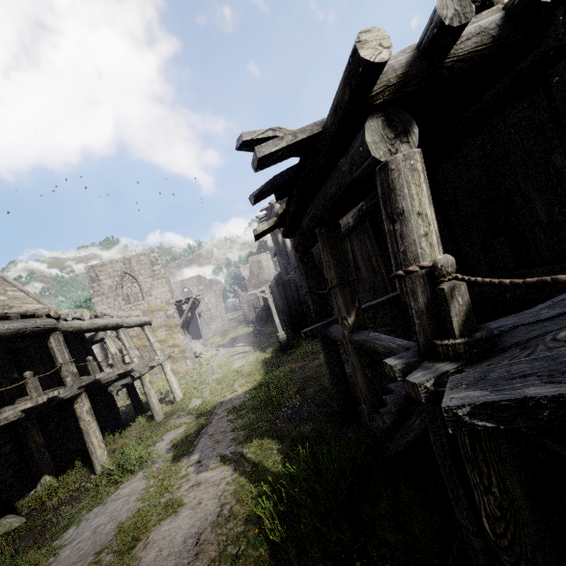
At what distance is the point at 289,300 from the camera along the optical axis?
2723 centimetres

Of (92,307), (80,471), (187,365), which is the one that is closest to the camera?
(80,471)

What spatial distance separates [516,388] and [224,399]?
39.6ft

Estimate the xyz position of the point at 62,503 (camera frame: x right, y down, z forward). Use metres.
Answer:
(-5.93, 5.93, 7.60)

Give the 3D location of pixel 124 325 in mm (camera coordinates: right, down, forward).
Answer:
(-7476, 1978, 13328)

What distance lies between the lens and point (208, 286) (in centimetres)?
4991

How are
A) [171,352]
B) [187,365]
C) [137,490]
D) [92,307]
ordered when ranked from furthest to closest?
[92,307], [187,365], [171,352], [137,490]

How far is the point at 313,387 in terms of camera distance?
10.0 meters

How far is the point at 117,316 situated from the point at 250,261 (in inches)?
1516

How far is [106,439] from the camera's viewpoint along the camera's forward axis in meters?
11.4

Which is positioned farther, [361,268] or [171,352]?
[171,352]

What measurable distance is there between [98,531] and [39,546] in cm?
212

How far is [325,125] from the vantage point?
10.2 feet

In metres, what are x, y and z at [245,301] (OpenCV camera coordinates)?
(-6.70, 3.23, 50.44)

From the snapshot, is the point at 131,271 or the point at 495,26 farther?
the point at 131,271

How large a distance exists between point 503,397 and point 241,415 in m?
8.55

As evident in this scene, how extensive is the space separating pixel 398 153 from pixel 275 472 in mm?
5663

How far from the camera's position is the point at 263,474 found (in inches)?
212

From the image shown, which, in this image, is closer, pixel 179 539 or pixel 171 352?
pixel 179 539

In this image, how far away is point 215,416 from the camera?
10.1 metres

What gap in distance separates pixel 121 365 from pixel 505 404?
13.3 metres

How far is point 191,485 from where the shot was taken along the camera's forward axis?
5711 millimetres

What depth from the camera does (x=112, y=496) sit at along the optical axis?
20.8 ft
